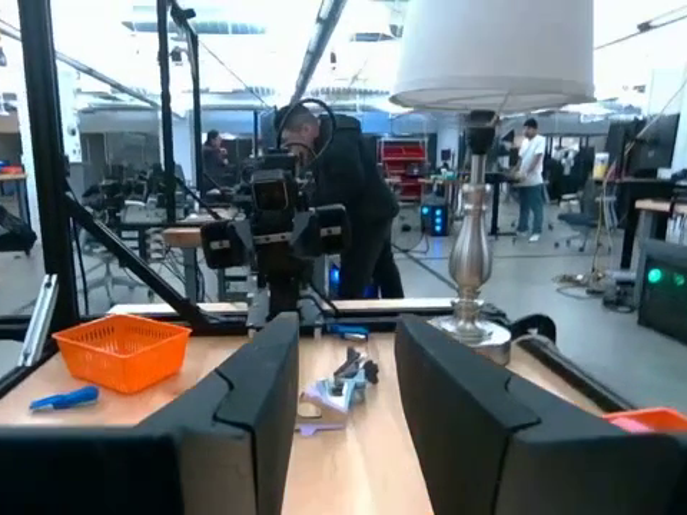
How far into the scene is the spot at (561, 303), counting from the camera?
[A] 2.8 ft [B] 27.5 ft [C] 6.0 ft [D] 12.9 ft
[D] 12.9 ft

How far into the scene is the spot at (610, 86), counting from the camera?
[A] 9.5 ft [B] 15.8 ft [C] 5.7 ft
[B] 15.8 ft

How far into the scene is the spot at (661, 375), counting from the camera?
[A] 8.8 ft [B] 5.0 ft
[A] 8.8 ft

